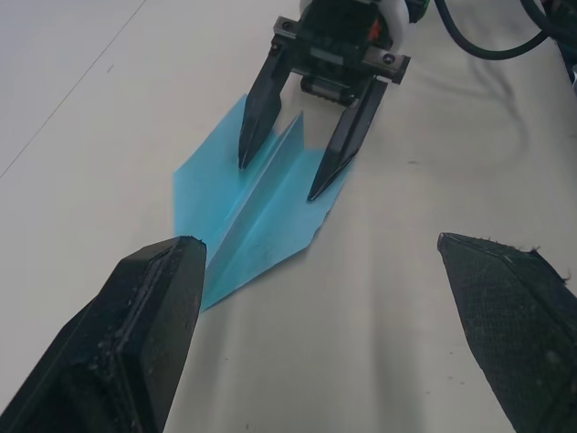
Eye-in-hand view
1. Work out whether pixel (395, 195) or pixel (409, 305) is the more distant one.
Pixel (395, 195) is further.
2. how far away is pixel (498, 164) from pixel (269, 353)
Roughly 6.5 inches in a straight line.
3. What is the depth value of pixel (425, 366)?
Somewhere near 6.1 inches.
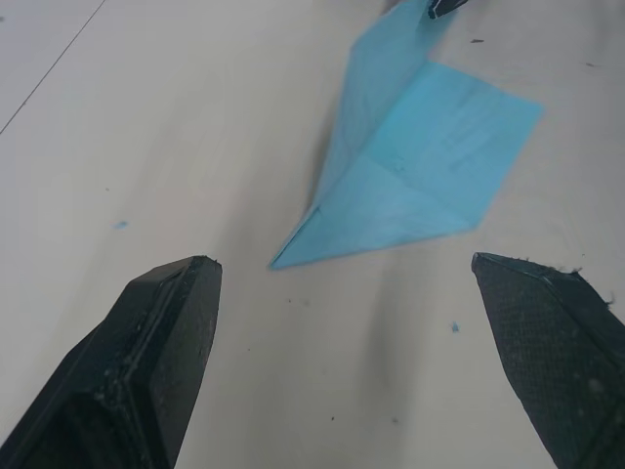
4. Work out whether pixel (250, 146) or pixel (597, 390) is the more distant one.
Pixel (250, 146) is further.
5. how far away is pixel (522, 160) from pixel (597, 390)
Roughly 6.2 inches in a straight line.
6. What is the depth value of pixel (522, 160)?
Somewhere near 7.5 inches.
